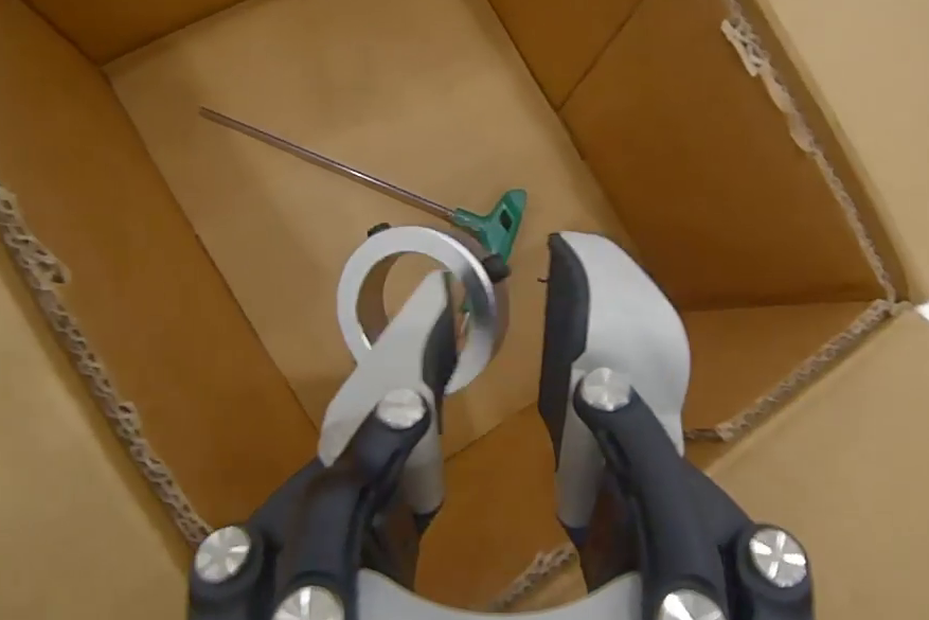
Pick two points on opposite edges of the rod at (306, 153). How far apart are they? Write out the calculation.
Actual span ≈ 14.9 cm
Endpoints: (199, 108), (454, 216)
Apparent span = √((454 − 199)² + (216 − 108)²) = 277 px
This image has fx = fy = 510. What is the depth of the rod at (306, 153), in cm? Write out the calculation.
Depth = focal length × actual span ÷ apparent span = 510 × 14.9 ÷ 277 = 27.4 cm
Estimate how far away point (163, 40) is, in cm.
26.9
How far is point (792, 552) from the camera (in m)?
0.07
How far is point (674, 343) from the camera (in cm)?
9.6
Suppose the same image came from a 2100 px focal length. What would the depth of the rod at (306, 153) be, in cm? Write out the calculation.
Depth = focal length × actual span ÷ apparent span = 2100 × 14.9 ÷ 277 = 113.0 cm
